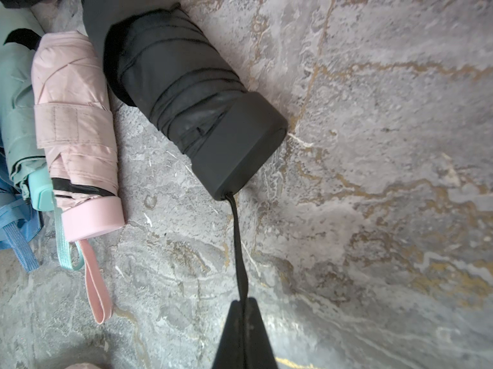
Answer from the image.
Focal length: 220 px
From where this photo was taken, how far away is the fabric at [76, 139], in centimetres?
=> It's roughly 16.4 centimetres from the lens.
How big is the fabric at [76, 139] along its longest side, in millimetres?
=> 132 millimetres.
